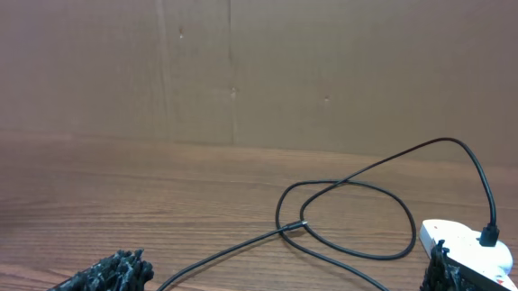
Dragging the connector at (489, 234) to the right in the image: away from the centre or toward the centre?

Away from the centre.

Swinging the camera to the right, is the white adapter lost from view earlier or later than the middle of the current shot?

Later.

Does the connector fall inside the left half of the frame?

No.

